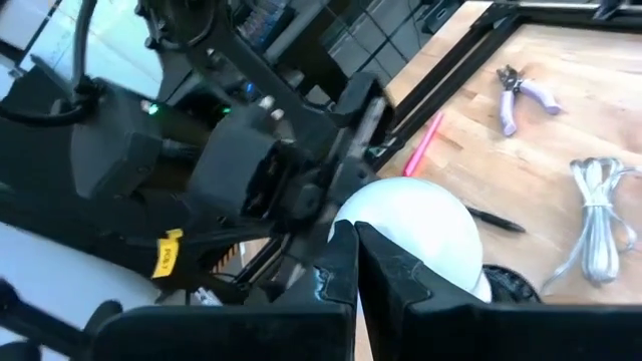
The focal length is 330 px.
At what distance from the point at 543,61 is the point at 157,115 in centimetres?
44.5

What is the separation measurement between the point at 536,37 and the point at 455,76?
10.8 cm

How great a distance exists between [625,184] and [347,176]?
0.940 feet

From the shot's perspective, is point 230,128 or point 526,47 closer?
point 230,128

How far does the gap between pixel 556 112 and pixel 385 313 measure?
39.9 cm

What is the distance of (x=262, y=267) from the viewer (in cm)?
56.4

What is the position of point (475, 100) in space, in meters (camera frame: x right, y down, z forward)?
(0.207, -0.112, 0.447)

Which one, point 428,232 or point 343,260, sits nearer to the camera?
point 343,260

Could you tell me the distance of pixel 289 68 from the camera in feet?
2.282

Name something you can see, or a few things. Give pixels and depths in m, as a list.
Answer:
- bulb (426,236): 0.104 m

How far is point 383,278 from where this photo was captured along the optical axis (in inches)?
2.81

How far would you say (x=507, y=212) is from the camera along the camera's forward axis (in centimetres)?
35.4

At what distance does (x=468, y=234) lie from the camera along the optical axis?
4.37 inches

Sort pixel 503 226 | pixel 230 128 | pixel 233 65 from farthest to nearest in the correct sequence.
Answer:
pixel 503 226
pixel 233 65
pixel 230 128

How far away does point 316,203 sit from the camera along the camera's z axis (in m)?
0.171

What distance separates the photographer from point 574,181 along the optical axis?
325 millimetres

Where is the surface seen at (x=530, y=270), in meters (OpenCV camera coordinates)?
(0.199, 0.086, 0.315)

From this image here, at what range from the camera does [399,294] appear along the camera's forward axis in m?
0.062
